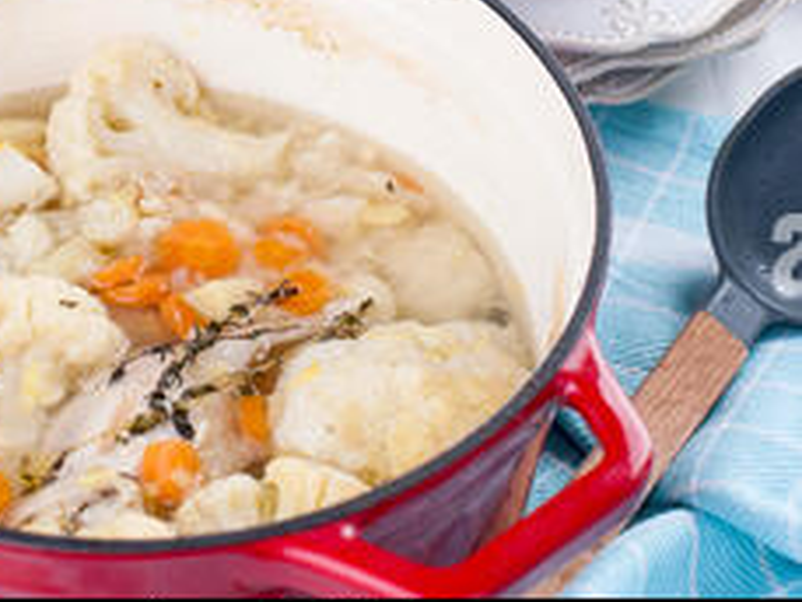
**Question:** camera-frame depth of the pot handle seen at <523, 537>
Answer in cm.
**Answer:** 70.0

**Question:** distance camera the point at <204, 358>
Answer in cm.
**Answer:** 79.6

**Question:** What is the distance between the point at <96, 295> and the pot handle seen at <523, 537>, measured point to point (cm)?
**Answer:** 16.2

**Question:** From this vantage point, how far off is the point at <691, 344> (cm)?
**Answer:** 86.3

